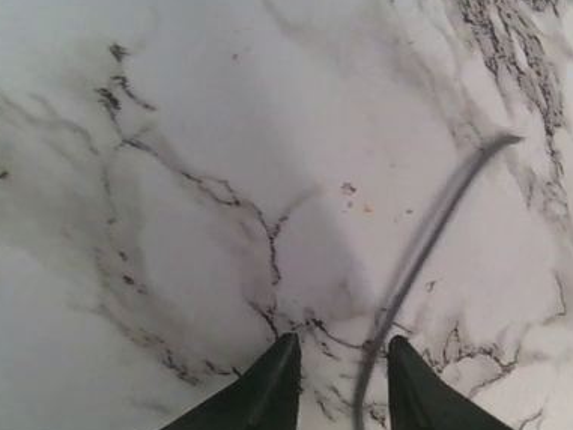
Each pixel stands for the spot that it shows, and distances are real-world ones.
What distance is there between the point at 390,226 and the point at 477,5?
6.9 centimetres

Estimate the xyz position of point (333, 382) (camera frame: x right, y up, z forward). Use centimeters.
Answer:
(1.3, -4.6, 15.6)

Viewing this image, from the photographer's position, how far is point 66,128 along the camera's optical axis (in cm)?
12.9

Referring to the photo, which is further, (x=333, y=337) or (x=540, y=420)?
(x=540, y=420)

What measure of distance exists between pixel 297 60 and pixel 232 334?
69mm

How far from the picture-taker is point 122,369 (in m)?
0.14

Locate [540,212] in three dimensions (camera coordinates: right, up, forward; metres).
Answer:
(0.082, 0.001, 0.184)

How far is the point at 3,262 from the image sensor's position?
12.5cm

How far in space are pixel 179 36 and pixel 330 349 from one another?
8.5 cm

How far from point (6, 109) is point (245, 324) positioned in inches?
2.72

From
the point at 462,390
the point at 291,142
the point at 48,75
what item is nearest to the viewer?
the point at 48,75

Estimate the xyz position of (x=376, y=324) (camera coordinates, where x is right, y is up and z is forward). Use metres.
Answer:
(0.025, -0.030, 0.161)

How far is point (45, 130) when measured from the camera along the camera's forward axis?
128 millimetres

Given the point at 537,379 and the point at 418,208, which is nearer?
the point at 418,208

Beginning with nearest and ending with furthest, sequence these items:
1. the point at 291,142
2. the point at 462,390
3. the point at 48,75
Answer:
1. the point at 48,75
2. the point at 291,142
3. the point at 462,390

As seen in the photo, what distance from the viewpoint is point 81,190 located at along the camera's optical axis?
5.15 inches

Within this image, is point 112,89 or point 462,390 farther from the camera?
point 462,390

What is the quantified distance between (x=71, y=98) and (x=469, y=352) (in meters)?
0.13

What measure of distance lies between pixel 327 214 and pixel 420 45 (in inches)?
2.11

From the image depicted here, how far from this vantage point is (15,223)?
0.13m

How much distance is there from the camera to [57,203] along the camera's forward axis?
0.13 meters

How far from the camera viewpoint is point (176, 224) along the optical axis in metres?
0.14

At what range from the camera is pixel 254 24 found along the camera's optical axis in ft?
0.47
